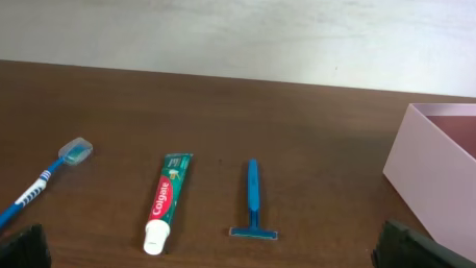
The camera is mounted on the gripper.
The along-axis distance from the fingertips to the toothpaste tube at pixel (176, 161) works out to 250 millimetres.
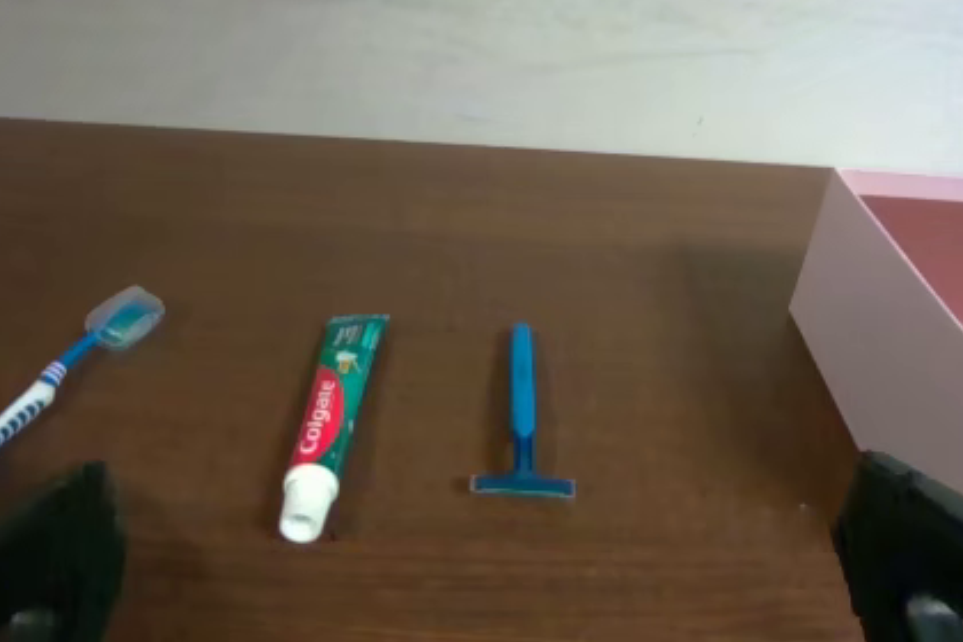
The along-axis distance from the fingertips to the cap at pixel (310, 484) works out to 142 millimetres.
